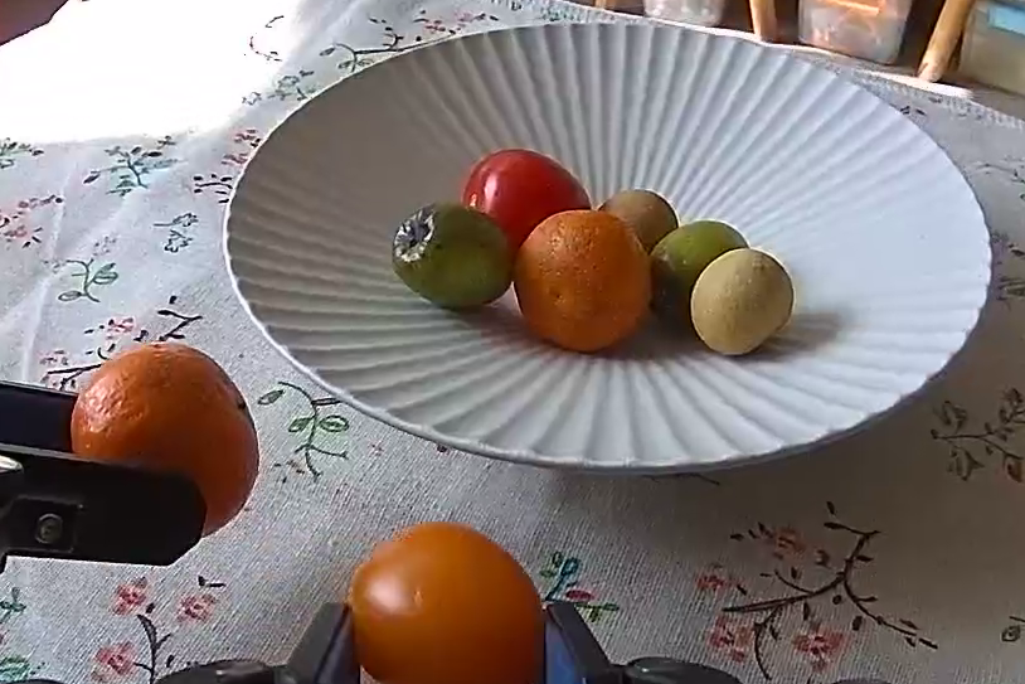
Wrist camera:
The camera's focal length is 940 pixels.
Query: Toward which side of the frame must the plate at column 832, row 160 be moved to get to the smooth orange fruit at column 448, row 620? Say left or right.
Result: left
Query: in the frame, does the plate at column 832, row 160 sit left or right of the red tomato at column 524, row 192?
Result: right
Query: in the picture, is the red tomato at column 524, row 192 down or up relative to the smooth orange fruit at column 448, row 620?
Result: up
